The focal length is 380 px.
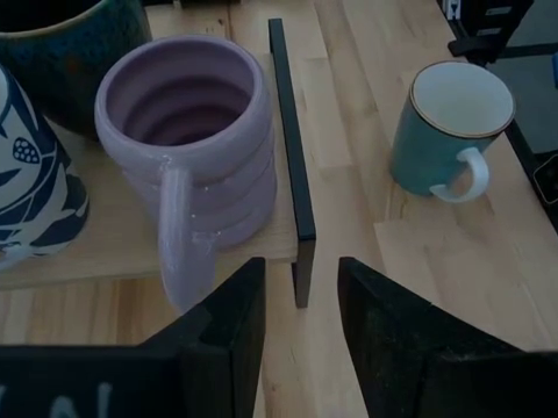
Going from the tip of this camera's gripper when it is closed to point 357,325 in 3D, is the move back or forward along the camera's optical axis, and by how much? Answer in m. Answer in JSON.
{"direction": "back", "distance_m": 0.021}

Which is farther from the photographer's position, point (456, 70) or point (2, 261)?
point (456, 70)

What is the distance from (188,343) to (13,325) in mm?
406

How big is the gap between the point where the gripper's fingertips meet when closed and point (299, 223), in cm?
11.5

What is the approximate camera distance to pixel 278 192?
0.271m

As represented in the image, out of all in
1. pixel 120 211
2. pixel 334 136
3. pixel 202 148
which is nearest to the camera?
pixel 202 148

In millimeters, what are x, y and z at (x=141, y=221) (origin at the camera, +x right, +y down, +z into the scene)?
(-96, 9, 261)

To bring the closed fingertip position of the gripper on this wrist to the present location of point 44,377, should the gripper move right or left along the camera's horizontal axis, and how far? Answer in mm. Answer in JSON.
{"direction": "left", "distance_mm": 30}

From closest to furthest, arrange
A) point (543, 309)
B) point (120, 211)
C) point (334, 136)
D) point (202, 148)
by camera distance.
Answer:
point (202, 148) → point (120, 211) → point (543, 309) → point (334, 136)

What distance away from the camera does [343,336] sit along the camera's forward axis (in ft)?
1.192

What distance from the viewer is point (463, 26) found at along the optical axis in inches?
22.50

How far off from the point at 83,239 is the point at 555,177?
1.511 feet

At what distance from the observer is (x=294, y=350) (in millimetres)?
358

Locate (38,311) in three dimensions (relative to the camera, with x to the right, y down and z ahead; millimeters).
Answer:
(-243, 104, 373)

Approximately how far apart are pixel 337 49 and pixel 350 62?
3.1 cm

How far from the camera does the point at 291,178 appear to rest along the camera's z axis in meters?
0.240

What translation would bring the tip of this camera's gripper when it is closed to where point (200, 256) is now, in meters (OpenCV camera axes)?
(-0.052, 0.006, 0.096)

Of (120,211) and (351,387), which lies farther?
(351,387)

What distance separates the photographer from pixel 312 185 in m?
0.445

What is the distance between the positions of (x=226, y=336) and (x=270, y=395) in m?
0.314

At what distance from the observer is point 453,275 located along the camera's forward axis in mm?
391

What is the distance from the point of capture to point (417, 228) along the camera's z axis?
417 mm

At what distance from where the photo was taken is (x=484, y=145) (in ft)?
1.142

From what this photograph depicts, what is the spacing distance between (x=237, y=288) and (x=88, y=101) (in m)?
0.210

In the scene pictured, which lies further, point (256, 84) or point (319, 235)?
point (319, 235)

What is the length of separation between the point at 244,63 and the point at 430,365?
0.173 metres

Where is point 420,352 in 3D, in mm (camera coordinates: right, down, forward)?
(23, 23, 60)
